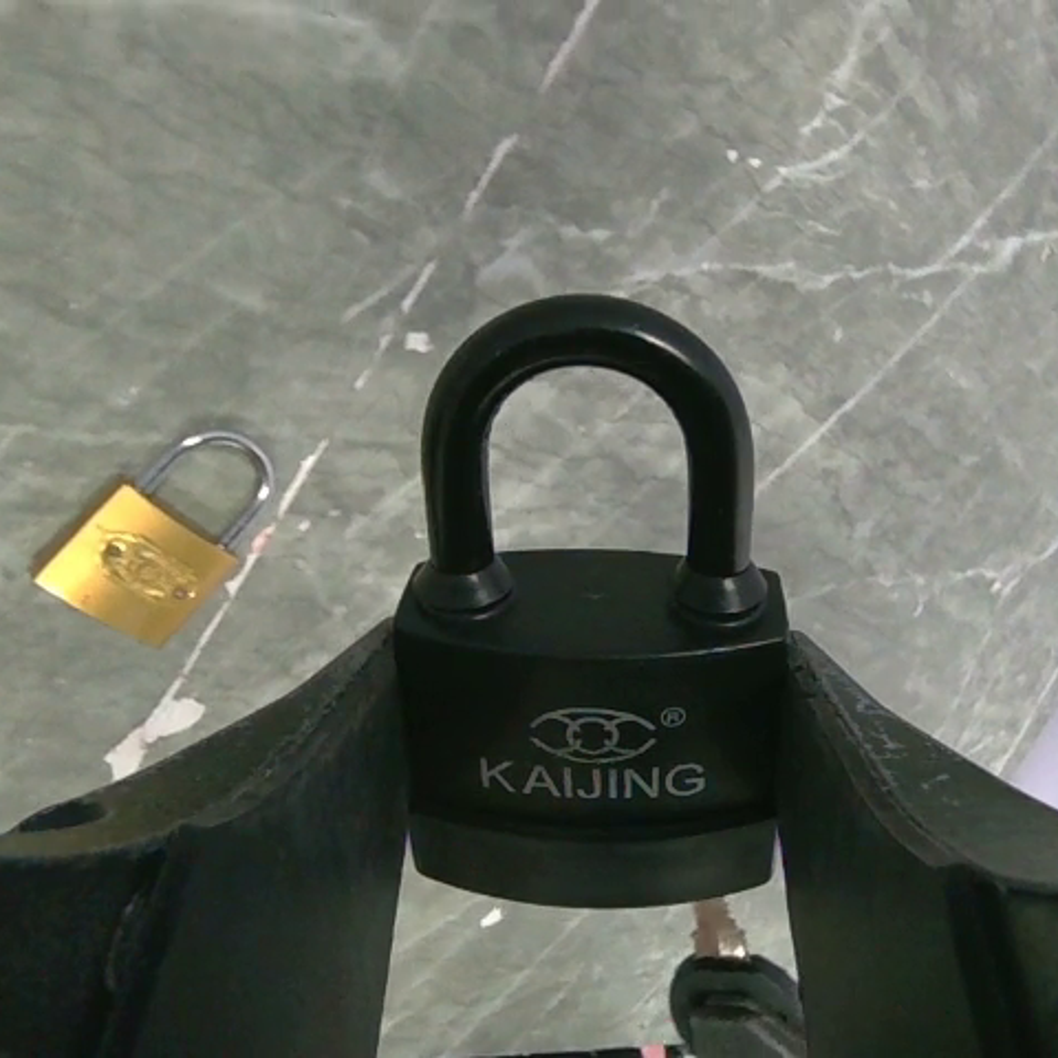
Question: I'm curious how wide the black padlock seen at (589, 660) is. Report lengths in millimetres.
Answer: About 52 millimetres.

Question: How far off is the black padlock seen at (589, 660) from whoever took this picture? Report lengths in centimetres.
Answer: About 12.0 centimetres.

